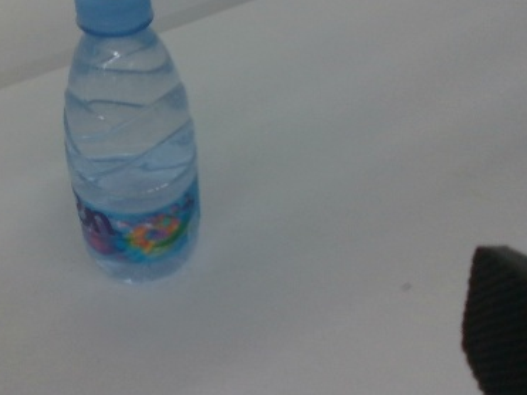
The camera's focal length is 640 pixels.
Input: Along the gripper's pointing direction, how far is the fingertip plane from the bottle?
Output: approx. 6.9 inches
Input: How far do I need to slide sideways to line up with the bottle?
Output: 1.1 inches to the left
